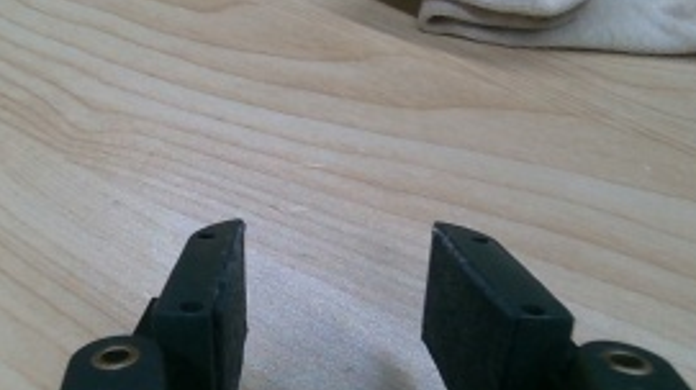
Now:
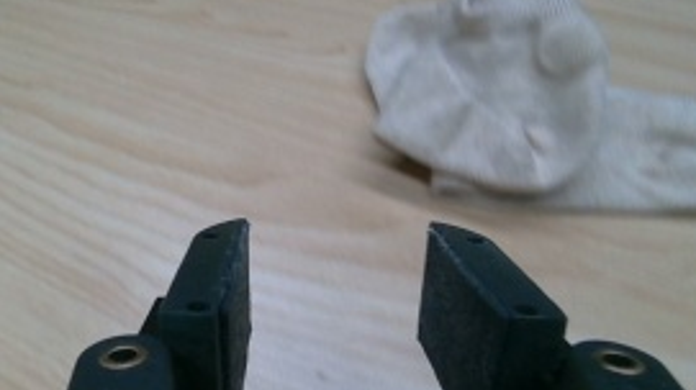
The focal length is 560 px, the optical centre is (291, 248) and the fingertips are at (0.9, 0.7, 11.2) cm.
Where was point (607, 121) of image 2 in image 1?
out of view
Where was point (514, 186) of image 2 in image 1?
[517, 8]
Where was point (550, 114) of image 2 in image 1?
out of view
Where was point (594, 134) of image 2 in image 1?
out of view
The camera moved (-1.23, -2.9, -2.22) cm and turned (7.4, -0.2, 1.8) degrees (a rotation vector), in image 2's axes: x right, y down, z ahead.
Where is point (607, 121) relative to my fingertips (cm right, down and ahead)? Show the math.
In image 1: out of view, so can't triangulate
Estimated depth ≈ 22.6 cm
Right of the camera = (x - centre x) * depth / focal length = (607 - 291) * 22.6 / 560 = 12.8 cm
Down from the camera = (y - centre y) * depth / focal length = (121 - 248) * 22.6 / 560 = -5.1 cm
Offset = (right, down, depth) - fingertips = (12.8, -5.1, 22.6) - (0.9, 0.7, 11.2) = (11.9, -5.8, 11.4) cm
Would closing now pinch that exact spot? no
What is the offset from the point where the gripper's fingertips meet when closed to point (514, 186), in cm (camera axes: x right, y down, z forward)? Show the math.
In image 1: (517, 8)
Lens distortion: small
Corrected for the turn = (517, 8) rotated by (-7.4, 0.2, -1.8) degrees = (503, 83)
Parallax in y = 83 - 186 = -103 px
Pixels from centre = 83 - 248 = -165 px
Depth = (focal length * move down - pixels from centre * move ahead) / parallax = (560 * (-2.9) - (-165) * (-2.22)) / (-103) = (-1624 - 366.3) / (-103) = -1990.3 / (-103) = 19.3 cm
Right of the camera = (x - centre x) * depth / focal length = (514 - 291) * 19.3 / 560 = 7.7 cm
Down from the camera = (y - centre y) * depth / focal length = (186 - 248) * 19.3 / 560 = -2.1 cm
Offset = (right, down, depth) - fingertips = (7.7, -2.1, 19.3) - (0.9, 0.7, 11.2) = (6.8, -2.8, 8.1) cm
Would closing now pinch that exact spot? no
